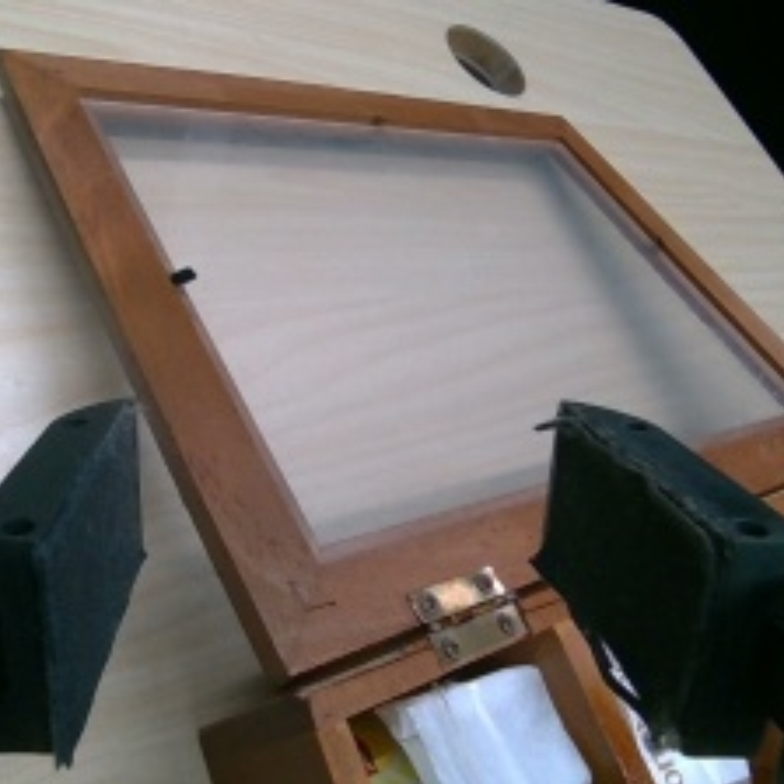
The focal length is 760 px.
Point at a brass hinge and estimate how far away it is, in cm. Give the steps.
Position in the image: (467, 607)
Edge pixels: (453, 579), (485, 653)
Span in pixels = √((485 − 453)² + (653 − 579)²) = 81 px
Real span ≈ 1.5 cm
Distance = focal length × real span ÷ span in pixels = 760 × 1.5 ÷ 81 = 14.1 cm
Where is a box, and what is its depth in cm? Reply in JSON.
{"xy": [390, 271], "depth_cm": 27.1}
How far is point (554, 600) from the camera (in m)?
0.161
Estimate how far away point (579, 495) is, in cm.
9.4
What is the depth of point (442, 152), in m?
0.322
